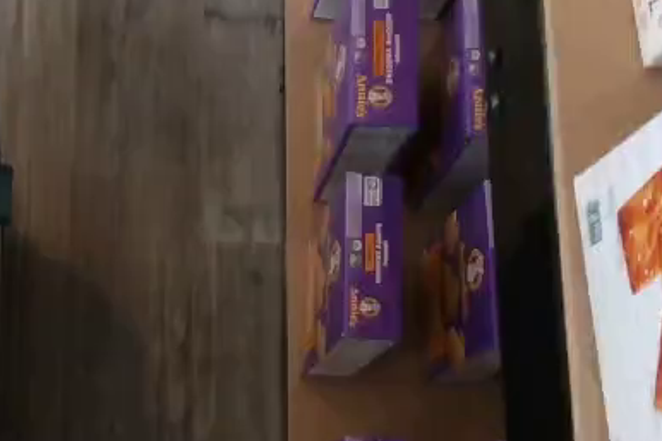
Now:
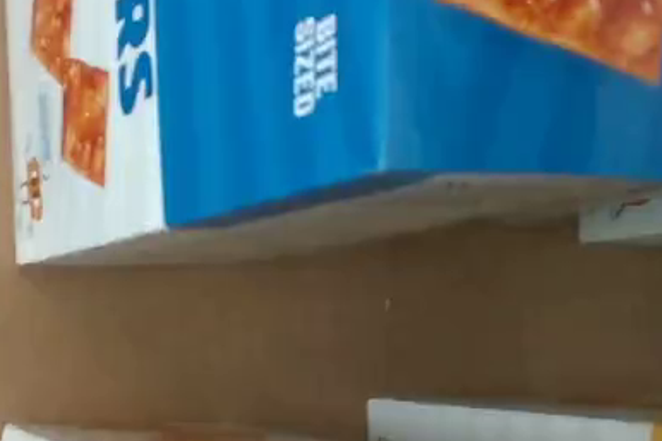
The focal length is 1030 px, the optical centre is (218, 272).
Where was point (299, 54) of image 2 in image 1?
out of view
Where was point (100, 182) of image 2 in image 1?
out of view
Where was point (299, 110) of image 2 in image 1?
out of view
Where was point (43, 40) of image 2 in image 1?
out of view
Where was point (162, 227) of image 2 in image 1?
out of view
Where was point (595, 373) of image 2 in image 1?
out of view
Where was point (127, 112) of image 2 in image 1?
out of view
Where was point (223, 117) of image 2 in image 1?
out of view
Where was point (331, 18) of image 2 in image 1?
out of view
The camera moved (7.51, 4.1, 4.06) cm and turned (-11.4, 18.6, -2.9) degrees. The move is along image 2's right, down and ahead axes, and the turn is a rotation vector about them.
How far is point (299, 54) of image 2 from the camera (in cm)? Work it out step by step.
In image 1: out of view, so can't triangulate
Estimated depth: about 14.7 cm
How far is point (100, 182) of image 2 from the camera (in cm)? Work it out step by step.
In image 1: out of view, so can't triangulate
Estimated depth: about 23.5 cm
